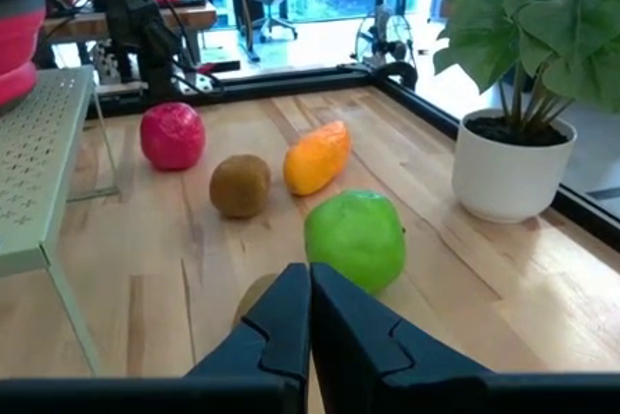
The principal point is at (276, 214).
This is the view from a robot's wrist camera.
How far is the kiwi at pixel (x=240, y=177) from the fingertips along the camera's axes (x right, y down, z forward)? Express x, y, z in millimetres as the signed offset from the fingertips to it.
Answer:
[-40, -49, 312]
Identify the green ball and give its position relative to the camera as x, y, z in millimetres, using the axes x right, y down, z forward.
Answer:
[56, 17, 309]
